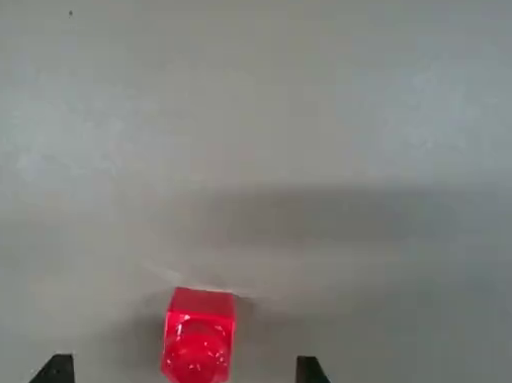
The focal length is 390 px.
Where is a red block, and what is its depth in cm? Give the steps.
Position in the image: (199, 338)
Endpoints: (163, 337), (231, 344)
Span in pixels = sqrt((231 - 163)^2 + (344 - 337)^2) = 68 px
Physical span ≈ 2.9 cm
Depth = focal length * physical span / span in pixels = 390 * 2.9 / 68 = 16.6 cm
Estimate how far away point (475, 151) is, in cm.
18.9
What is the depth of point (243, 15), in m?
0.18
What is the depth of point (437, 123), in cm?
18.8
